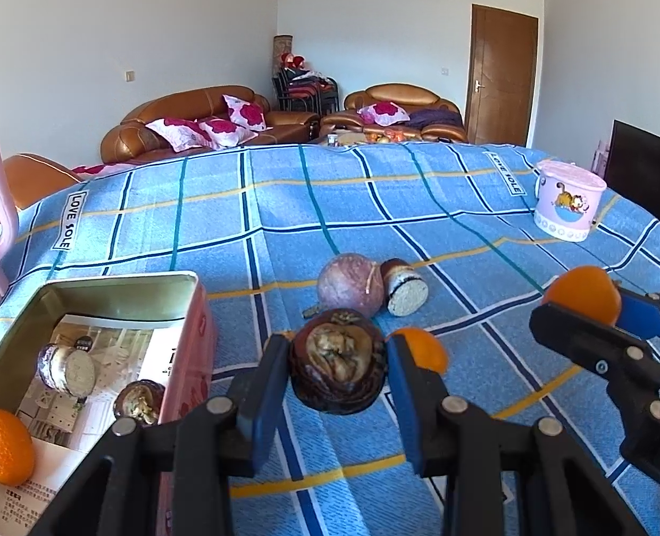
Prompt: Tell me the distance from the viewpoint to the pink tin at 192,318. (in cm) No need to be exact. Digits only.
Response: 17

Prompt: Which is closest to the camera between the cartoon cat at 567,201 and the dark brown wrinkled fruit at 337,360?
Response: dark brown wrinkled fruit

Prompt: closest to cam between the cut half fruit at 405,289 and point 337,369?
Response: point 337,369

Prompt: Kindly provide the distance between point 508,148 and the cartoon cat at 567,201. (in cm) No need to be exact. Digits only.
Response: 23

